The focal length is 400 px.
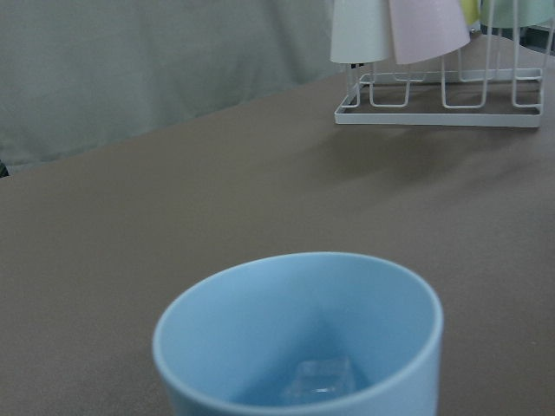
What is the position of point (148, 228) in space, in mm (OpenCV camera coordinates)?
(-134, 19, 420)

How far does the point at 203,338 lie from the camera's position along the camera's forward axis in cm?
16.6

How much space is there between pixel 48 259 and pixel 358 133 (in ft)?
1.219

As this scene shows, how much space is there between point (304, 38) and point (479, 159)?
893mm

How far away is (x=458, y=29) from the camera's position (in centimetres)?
39.3

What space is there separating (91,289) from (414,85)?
480mm

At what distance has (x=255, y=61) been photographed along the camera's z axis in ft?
3.814

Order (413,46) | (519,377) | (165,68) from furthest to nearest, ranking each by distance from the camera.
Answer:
(165,68)
(413,46)
(519,377)

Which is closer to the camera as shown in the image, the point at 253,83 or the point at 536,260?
the point at 536,260

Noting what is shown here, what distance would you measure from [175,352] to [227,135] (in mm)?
442

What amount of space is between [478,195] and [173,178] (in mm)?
338

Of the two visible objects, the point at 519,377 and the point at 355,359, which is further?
the point at 519,377

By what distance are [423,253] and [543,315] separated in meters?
0.088

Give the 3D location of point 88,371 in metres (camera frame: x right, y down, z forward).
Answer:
(-0.136, 0.116, 0.290)

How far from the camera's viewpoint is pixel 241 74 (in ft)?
3.844

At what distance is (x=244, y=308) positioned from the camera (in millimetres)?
178

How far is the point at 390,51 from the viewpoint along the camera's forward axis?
0.437m

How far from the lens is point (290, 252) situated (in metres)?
0.345

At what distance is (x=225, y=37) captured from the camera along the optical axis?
111.1 cm

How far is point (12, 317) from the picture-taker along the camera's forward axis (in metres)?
0.353

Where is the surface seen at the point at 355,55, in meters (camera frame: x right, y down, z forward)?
(0.084, -0.167, 0.437)

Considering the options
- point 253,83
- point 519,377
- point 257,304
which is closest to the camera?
point 257,304

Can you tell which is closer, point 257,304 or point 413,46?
point 257,304
